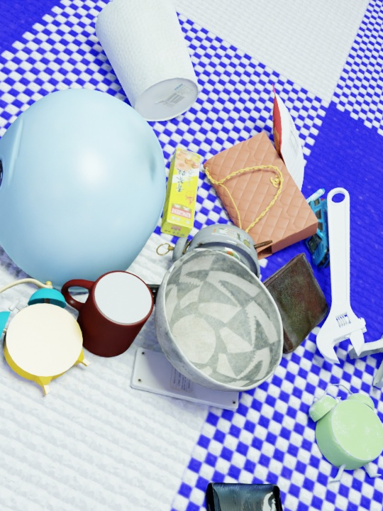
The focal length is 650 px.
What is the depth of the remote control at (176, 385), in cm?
79.7
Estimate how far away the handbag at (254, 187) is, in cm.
97.3
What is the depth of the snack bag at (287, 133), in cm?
104.7
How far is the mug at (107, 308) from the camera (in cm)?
76.5
